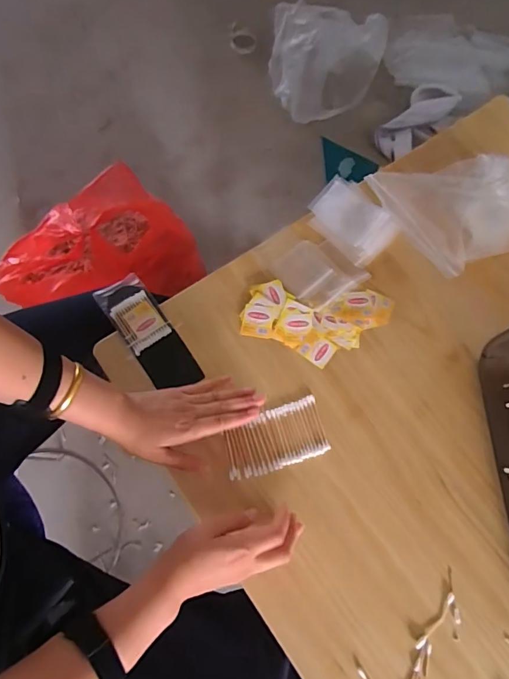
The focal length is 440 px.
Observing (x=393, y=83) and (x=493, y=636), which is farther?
(x=393, y=83)

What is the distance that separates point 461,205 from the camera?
1.981 feet

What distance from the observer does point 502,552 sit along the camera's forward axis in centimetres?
53.7

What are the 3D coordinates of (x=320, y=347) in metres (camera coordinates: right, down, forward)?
(0.089, 0.011, 0.604)

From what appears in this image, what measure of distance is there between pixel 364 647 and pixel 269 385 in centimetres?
32.1

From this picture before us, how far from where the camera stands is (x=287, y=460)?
0.55 meters

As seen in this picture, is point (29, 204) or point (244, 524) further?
point (29, 204)

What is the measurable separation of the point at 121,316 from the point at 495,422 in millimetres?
508

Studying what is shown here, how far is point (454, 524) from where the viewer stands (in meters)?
0.54

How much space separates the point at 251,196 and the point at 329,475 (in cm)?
99.2

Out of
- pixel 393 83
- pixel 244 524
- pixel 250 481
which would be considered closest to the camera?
pixel 244 524

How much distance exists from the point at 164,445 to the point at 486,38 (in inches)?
68.60

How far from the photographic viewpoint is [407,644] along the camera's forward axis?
1.631 ft

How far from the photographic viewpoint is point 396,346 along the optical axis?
2.017ft

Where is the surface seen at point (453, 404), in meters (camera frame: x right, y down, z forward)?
(0.261, 0.086, 0.591)

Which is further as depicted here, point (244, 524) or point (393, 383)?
point (393, 383)

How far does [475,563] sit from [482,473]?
0.11 metres

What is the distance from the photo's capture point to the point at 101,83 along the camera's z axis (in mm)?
1339

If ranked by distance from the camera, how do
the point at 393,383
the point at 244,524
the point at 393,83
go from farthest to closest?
the point at 393,83, the point at 393,383, the point at 244,524

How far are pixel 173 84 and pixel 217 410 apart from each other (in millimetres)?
1258

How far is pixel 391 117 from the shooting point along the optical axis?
1409 mm

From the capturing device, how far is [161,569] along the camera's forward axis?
1.393 feet

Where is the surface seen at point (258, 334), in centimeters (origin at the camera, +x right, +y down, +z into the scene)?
(0.5, -0.6, 60.4)
